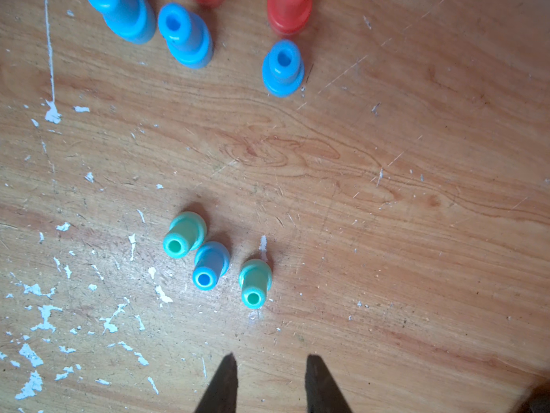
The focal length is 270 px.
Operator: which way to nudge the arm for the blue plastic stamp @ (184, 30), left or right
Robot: My answer: left.
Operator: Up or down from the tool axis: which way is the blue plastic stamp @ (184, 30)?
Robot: Shift up.
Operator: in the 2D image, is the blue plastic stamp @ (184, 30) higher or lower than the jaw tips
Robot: In the 2D image, the blue plastic stamp @ (184, 30) appears higher than the jaw tips.
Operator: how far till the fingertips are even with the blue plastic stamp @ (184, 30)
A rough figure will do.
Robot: Still 10 centimetres.
